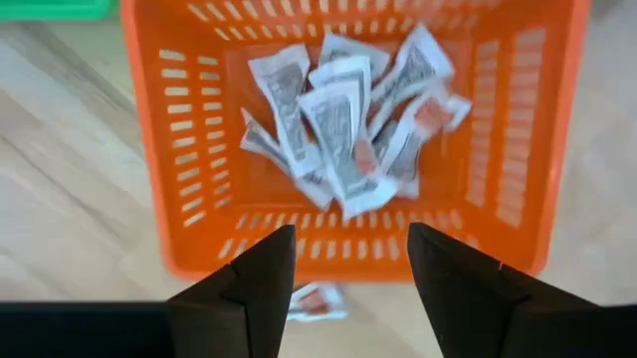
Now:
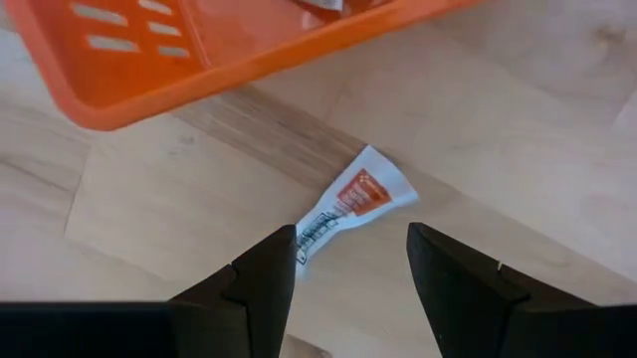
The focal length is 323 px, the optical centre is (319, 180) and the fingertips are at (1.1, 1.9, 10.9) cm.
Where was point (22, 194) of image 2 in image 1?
[95, 233]
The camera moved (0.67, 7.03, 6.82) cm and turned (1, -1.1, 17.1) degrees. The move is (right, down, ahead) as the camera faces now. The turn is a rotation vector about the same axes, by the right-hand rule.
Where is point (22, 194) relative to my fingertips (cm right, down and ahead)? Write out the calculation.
Same point in image 1: (95, 233)
Lens distortion: small
Corrected for the turn = (95, 233) rotated by (-1, 1.1, -17.1) degrees = (129, 300)
Disparity in x = 129 - 22 = 107 px
Pixels from centre = 129 - 319 = -190 px
Depth = (focal length * move right - pixels from centre * move ahead) / disparity = (323 * 0.67 - (-190) * 6.82) / 107 = (216.41 - (-1295.8)) / 107 = 1512.21 / 107 = 14.1 cm
Right of the camera ≈ -13.2 cm
Down from the camera ≈ 0.6 cm
From the fingertips = (right, down, depth) - fingertips = (-13.2, 0.6, 14.1) - (1.1, 1.9, 10.9) = (-14.3, -1.3, 3.2) cm
If I closed now, would that point be between the fingertips? no
